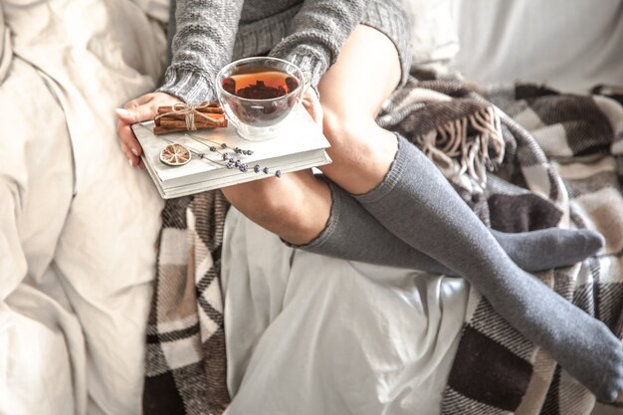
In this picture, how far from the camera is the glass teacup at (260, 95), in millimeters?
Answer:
1170 millimeters
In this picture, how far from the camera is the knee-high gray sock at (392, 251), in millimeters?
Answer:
1388 millimeters
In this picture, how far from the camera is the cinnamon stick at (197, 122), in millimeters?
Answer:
1161 millimeters
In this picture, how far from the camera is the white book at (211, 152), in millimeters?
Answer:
1136 millimeters
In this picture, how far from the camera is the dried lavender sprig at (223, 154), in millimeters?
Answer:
1125 millimeters
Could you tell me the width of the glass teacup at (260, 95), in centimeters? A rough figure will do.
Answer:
10 centimeters
